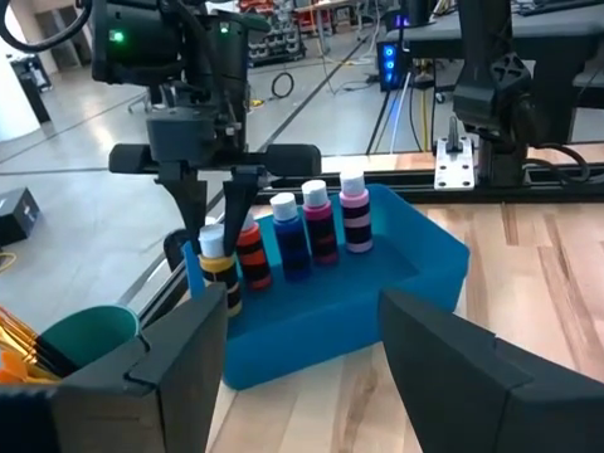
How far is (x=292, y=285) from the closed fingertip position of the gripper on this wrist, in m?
0.372

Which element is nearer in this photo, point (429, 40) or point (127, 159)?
point (127, 159)

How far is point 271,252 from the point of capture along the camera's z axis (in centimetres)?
50.5

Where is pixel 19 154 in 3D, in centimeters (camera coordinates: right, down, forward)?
(-328.9, -84.6, 445.5)

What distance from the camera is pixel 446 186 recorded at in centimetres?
57.1

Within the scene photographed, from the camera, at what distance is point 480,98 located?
1.599 ft

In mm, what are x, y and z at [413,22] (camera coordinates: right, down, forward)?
(257, -477, 974)

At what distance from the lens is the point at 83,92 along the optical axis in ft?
19.764

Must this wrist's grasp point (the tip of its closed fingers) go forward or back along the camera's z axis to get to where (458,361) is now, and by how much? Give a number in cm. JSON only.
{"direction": "back", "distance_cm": 3.8}

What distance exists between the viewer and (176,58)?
1.064 feet

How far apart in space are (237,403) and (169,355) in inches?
12.41

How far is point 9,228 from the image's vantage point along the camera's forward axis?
101.86 inches

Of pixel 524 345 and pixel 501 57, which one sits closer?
pixel 524 345

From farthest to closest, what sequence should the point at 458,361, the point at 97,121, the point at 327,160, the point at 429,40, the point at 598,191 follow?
the point at 97,121 → the point at 429,40 → the point at 327,160 → the point at 598,191 → the point at 458,361

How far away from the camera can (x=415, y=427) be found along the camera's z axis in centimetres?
8.9

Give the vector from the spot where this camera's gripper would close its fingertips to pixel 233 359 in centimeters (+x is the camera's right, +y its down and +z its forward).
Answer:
(-5.8, 9.0, 22.3)

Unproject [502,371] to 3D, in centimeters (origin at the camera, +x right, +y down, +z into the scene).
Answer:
(3.1, 2.2, 6.5)

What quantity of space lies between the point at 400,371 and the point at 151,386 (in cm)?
5.9

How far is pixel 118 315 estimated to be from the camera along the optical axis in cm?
29.0

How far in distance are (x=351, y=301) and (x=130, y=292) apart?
1842mm

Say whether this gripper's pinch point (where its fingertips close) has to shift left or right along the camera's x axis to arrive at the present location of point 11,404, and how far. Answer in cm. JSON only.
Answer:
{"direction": "left", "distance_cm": 2.6}

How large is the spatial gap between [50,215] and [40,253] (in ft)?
1.845

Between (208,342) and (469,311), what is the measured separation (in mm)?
371

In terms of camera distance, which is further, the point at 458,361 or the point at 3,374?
the point at 3,374

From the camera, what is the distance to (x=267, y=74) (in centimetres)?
527.9

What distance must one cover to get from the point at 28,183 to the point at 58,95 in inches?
129.64

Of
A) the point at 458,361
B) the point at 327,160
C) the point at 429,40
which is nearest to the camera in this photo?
the point at 458,361
